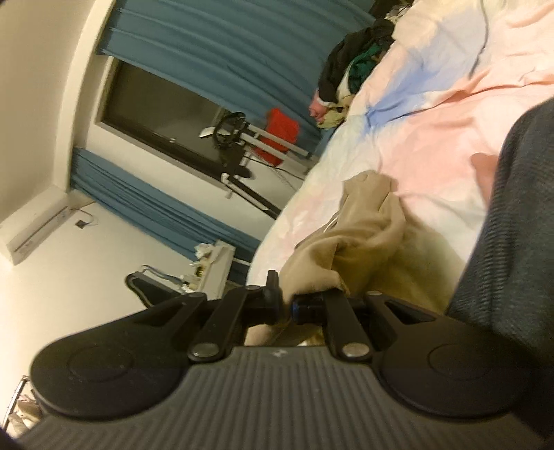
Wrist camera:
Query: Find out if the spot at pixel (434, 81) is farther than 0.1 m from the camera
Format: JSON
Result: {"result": true}
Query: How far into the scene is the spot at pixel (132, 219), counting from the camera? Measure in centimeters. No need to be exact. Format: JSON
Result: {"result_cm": 201}
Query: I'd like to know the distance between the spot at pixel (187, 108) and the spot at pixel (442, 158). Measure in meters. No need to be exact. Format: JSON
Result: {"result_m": 1.96}
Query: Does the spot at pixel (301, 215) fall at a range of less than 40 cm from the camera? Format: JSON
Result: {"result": false}
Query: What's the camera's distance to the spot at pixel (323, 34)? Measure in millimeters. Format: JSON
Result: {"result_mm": 1337}
